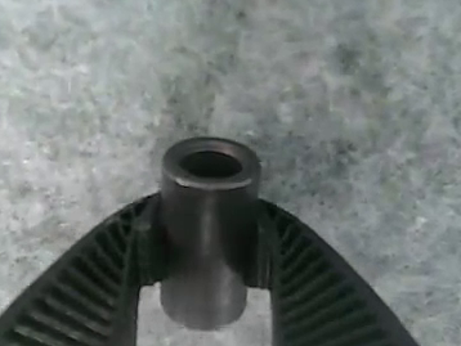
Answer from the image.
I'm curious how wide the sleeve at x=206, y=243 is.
19 millimeters.

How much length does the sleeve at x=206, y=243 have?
39 millimeters.

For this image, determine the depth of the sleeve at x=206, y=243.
109 millimeters.

